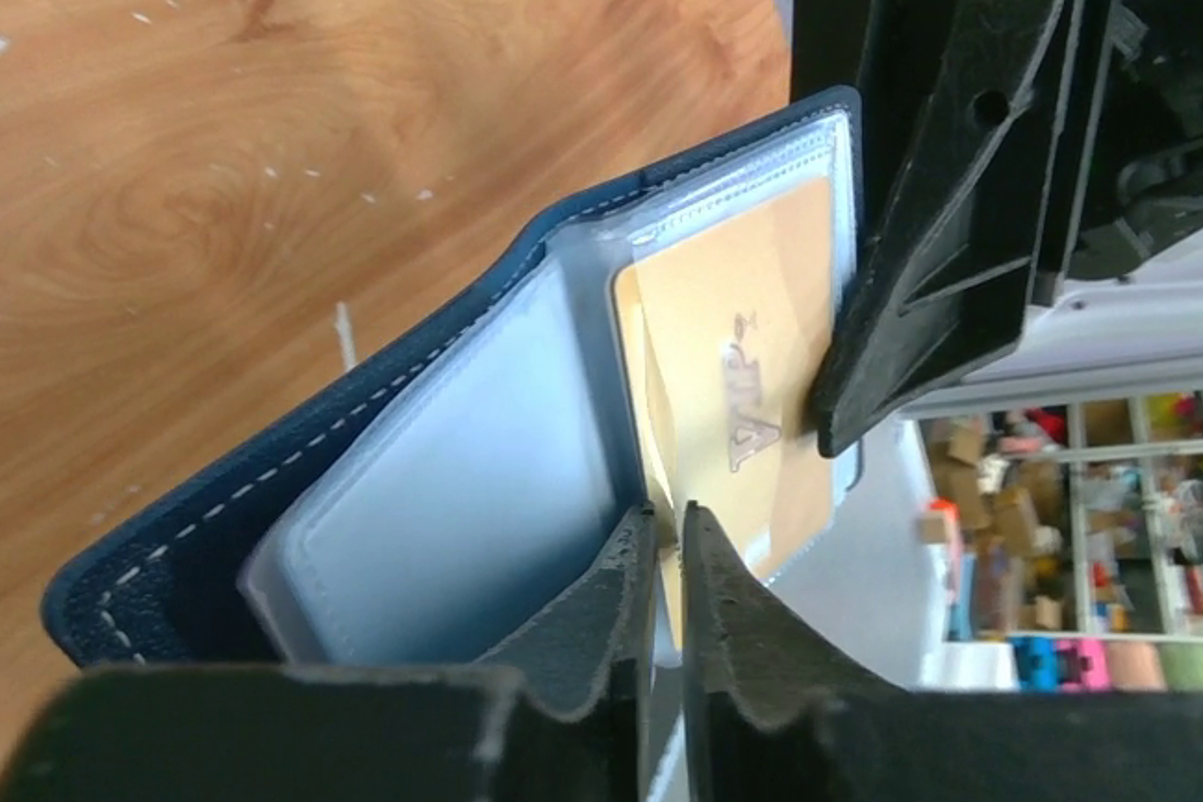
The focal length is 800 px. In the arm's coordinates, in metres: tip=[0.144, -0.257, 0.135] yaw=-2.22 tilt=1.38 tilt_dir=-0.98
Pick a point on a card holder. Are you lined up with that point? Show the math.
Card holder: at (141, 604)
Going straight down, the gripper lands at: (253, 557)
Error right in the image ≈ -0.083 m
Error up in the image ≈ -0.021 m
Image right, in the arm's axes = (cos(yaw), sin(yaw)) = (cos(-2.22), sin(-2.22)) = (-0.605, -0.797)
Image up, in the arm's axes = (-sin(yaw), cos(yaw)) = (0.797, -0.605)
Move = error right · image right + error up · image up = -0.083 · (-0.605, -0.797) + (-0.021) · (0.797, -0.605) = (0.033, 0.079) m
Goal = tip + move = (0.144, -0.257) + (0.033, 0.079) = (0.177, -0.178) m
Length of the move = √(0.033² + 0.079²) = 0.086 m
Lined up (within 0.02 m)? 0.086 ≥ 0.02, so no
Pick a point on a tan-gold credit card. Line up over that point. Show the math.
Tan-gold credit card: at (720, 299)
Going straight down, the gripper lands at: (253, 557)
Error right in the image ≈ -0.013 m (measured in the arm's xy plane; from this camera angle, the point appears right of the landing spot)
Error up in the image ≈ 0.035 m
Image right, in the arm's axes = (cos(yaw), sin(yaw)) = (cos(-2.22), sin(-2.22)) = (-0.605, -0.797)
Image up, in the arm's axes = (-sin(yaw), cos(yaw)) = (0.797, -0.605)
Move = error right · image right + error up · image up = -0.013 · (-0.605, -0.797) + 0.035 · (0.797, -0.605) = (0.036, -0.011) m
Goal = tip + move = (0.144, -0.257) + (0.036, -0.011) = (0.180, -0.268) m
Length of the move = √(0.036² + (-0.011)²) = 0.038 m
Lined up before moving (within 0.02 m)? 0.038 ≥ 0.02, so no
